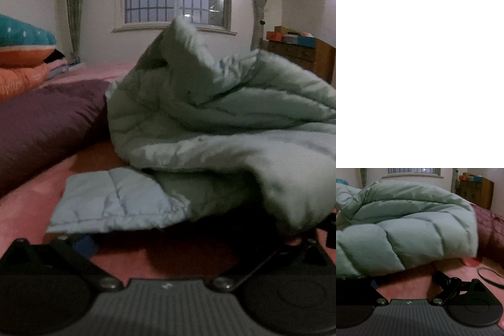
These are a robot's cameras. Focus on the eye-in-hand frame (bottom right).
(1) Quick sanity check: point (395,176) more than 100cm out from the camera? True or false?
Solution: True.
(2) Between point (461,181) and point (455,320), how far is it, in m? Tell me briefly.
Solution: The straight-line distance between point (455,320) and point (461,181) is 2.351m.
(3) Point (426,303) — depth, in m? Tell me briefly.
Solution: Point (426,303) has a depth from the camera of 0.058m.
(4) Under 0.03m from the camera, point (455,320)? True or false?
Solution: False.
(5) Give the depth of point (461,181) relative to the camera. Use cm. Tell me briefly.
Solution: Seen from the camera, point (461,181) lies at a depth of 152.8cm.
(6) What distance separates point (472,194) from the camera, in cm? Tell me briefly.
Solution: From the lens, point (472,194) is about 131.4cm away.
